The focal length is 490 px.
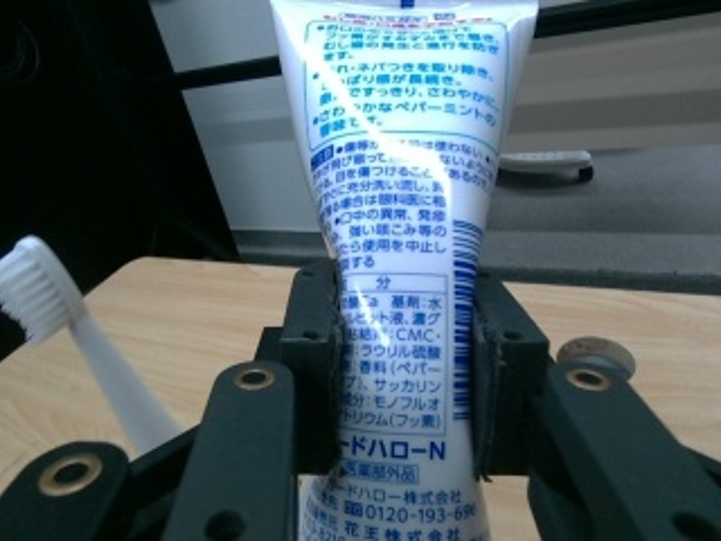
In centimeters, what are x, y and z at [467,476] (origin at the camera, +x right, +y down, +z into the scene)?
(1.8, 3.4, 8.1)

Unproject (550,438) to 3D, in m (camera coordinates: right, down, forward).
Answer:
(0.027, 0.024, 0.069)

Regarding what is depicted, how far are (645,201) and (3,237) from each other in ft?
5.898

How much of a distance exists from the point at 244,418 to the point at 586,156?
182.2 centimetres

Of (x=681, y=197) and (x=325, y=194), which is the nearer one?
(x=325, y=194)

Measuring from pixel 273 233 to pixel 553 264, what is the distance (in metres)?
0.965

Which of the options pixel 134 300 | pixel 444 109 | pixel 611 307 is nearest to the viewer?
pixel 444 109

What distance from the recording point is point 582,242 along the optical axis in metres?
1.424

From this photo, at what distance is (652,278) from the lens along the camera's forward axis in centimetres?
123.9

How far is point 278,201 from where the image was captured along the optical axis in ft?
5.538

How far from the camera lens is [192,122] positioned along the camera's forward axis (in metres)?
1.620

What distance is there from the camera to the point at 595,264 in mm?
1333

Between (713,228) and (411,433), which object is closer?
(411,433)

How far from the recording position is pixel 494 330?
7.6 cm

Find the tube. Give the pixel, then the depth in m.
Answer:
[402, 226], 0.085 m

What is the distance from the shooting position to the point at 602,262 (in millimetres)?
1332

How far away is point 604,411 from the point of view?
6.4 centimetres

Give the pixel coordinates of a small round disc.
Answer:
[595,357]

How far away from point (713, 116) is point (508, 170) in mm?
715
